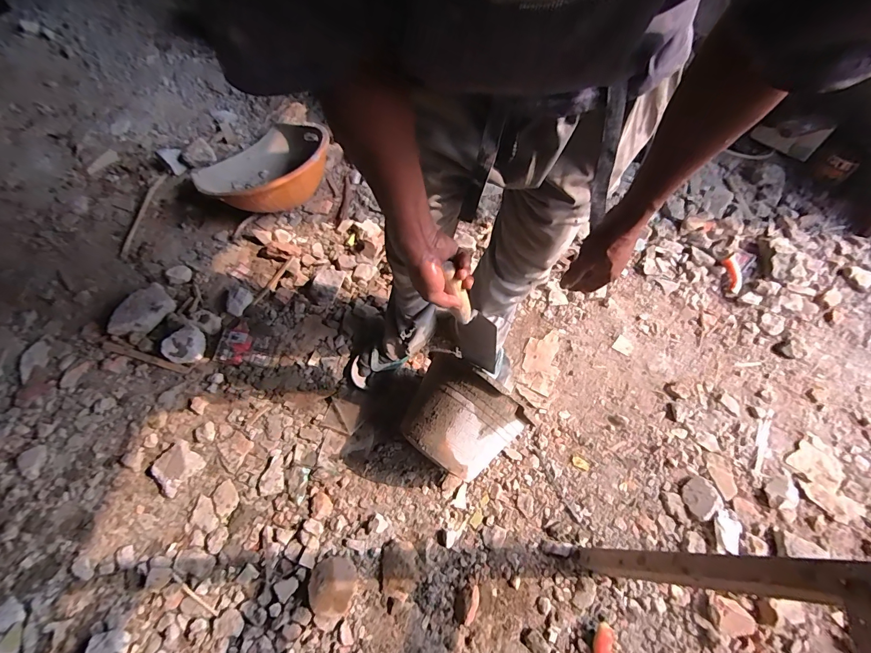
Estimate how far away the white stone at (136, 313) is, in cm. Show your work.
Edges: (110, 335), (163, 287)
True size ≈ 20.3 cm
Apparent size = √((163 − 110)² + (335 − 287)²) = 72 px
Focal length ≈ 400 px
Distance = focal length × true size / apparent size = 400 × 20.3 / 72 = 112.8 cm
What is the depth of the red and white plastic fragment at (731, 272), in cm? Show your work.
Edges: (728, 256), (737, 293)
True size ≈ 11.8 cm
Apparent size = √((737 − 728)² + (293 − 256)²) = 38 px
Distance = focal length × true size / apparent size = 400 × 11.8 / 38 = 124.2 cm
